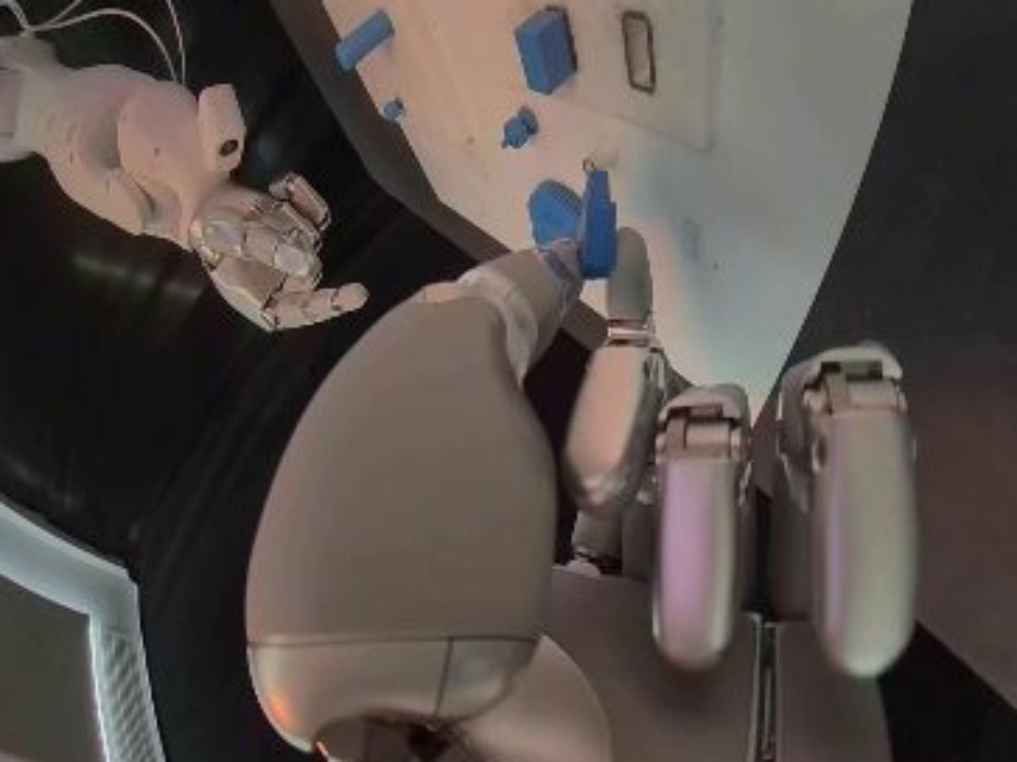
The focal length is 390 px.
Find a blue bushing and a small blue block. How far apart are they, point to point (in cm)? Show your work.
Blue bushing: pixel (376, 29), depth: about 18.7 cm
Small blue block: pixel (544, 40), depth: about 11.9 cm
Offset across the image: about 12.6 cm
Depth offset = 18.7 - 11.9 = 6.8 cm
Straight-line distance = sqrt(offset across the image^2 + depth offset^2) = sqrt(12.6^2 + 6.8^2) = 14.3 cm
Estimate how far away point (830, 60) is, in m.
0.076
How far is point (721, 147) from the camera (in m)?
0.122
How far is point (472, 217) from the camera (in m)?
0.357
